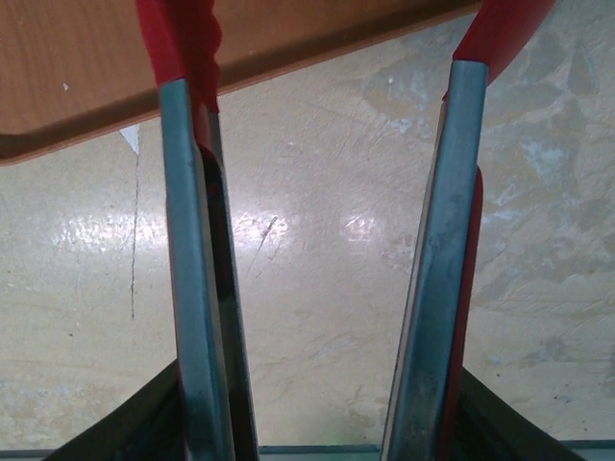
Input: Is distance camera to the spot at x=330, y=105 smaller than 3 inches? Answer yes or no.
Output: no
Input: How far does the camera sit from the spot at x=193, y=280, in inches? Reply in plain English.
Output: Measured from the camera, the spot at x=193, y=280 is 2.6 inches away.
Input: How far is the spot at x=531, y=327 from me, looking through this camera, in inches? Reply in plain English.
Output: The depth of the spot at x=531, y=327 is 8.8 inches.
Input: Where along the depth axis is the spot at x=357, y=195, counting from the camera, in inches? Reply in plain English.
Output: Measured from the camera, the spot at x=357, y=195 is 7.1 inches away.
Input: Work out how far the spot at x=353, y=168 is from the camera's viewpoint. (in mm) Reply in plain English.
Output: The z-distance from the camera to the spot at x=353, y=168 is 174 millimeters.
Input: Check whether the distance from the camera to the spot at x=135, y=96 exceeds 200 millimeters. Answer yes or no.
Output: no
